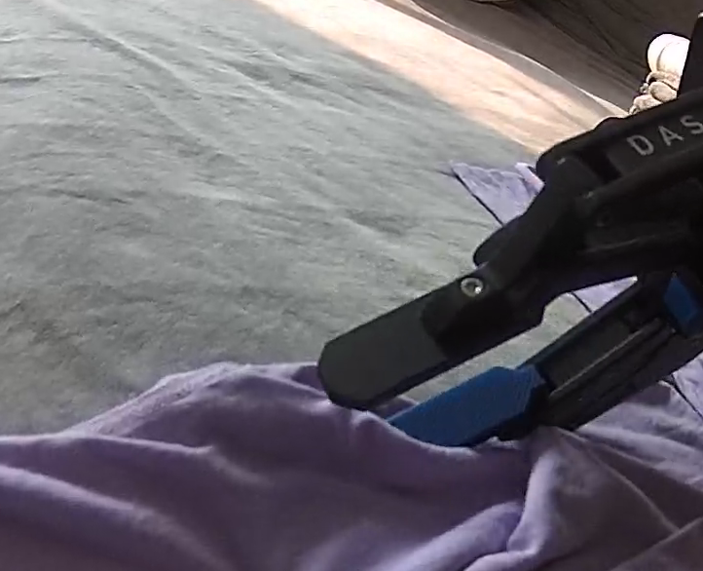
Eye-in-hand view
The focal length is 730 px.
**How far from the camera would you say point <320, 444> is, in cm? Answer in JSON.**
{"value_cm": 17.3}

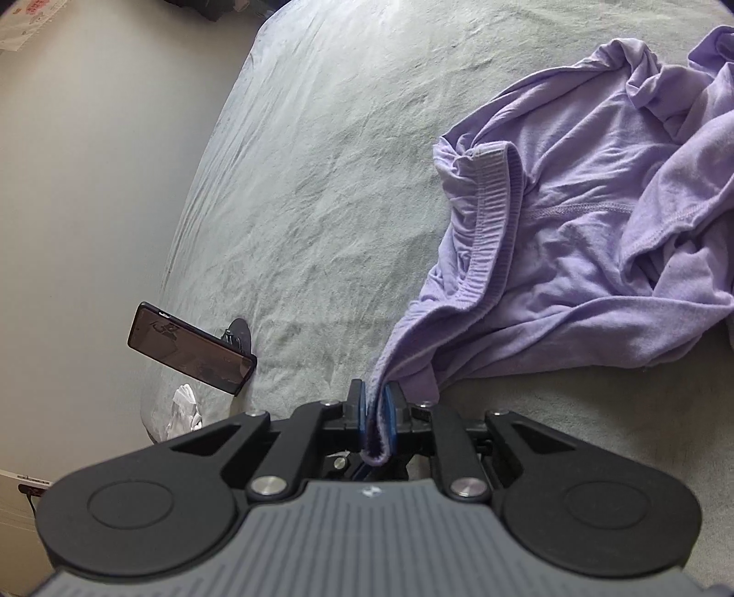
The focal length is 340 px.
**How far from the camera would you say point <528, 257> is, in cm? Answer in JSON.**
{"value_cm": 17.8}

